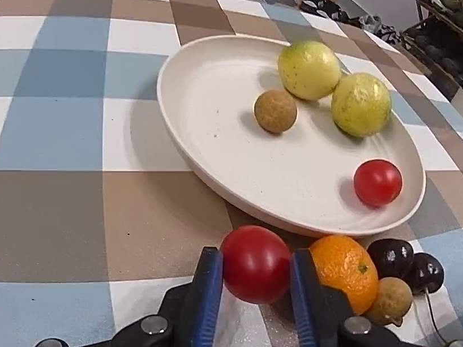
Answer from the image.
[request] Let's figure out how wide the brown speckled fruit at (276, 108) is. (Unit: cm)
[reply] About 3.4 cm, judging by the image.
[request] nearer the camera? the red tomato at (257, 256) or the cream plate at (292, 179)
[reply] The red tomato is nearer the lens.
